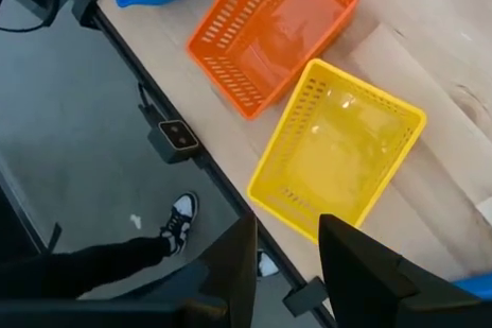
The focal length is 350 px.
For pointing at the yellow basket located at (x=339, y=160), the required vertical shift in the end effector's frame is down.
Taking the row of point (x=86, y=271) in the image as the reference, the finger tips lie above it.
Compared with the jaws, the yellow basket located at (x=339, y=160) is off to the right.
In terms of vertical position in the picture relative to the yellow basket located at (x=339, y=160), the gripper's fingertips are further down.
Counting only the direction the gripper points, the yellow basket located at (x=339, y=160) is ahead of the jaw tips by 25.3 cm.
